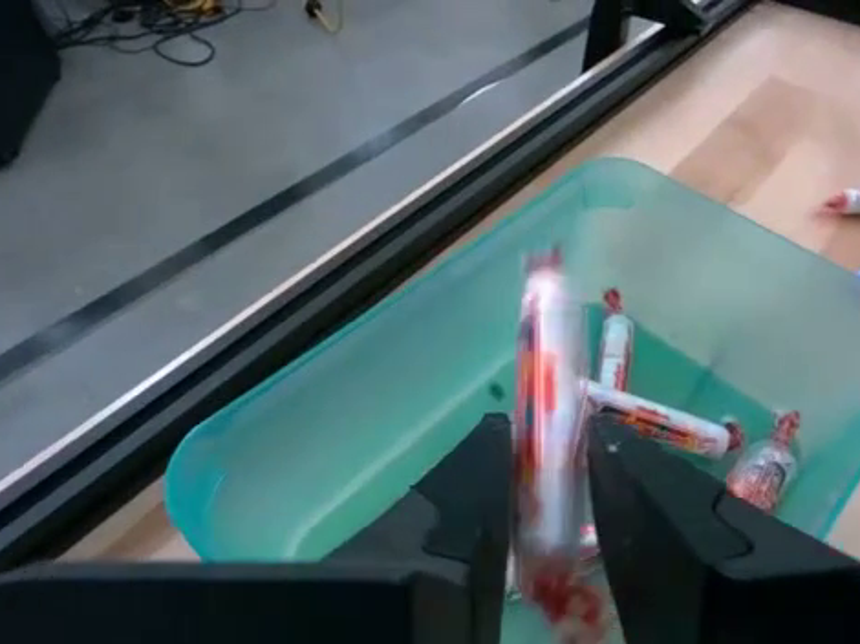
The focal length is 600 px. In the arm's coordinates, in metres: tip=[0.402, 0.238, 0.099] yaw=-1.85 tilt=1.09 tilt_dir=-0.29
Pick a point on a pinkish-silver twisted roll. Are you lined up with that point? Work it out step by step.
Pinkish-silver twisted roll: pixel (540, 396)
Where the gripper would land if it went straight down: (552, 438)
Error right in the image ~ -0.003 m
Error up in the image ~ 0.003 m
Image right, in the arm's axes = (cos(yaw), sin(yaw)) = (cos(-1.85), sin(-1.85)) = (-0.276, -0.961)
Image up, in the arm's axes = (-sin(yaw), cos(yaw)) = (0.961, -0.276)
Move = error right * image right + error up * image up = -0.003 * (-0.276, -0.961) + 0.003 * (0.961, -0.276) = (0.004, 0.002) m
Goal = tip + move = (0.402, 0.238) + (0.004, 0.002) = (0.406, 0.240) m
Length of the move = sqrt(0.004**2 + 0.002**2) = 0.004 m
Lined up (within 0.02 m)? 0.004 < 0.02, so yes
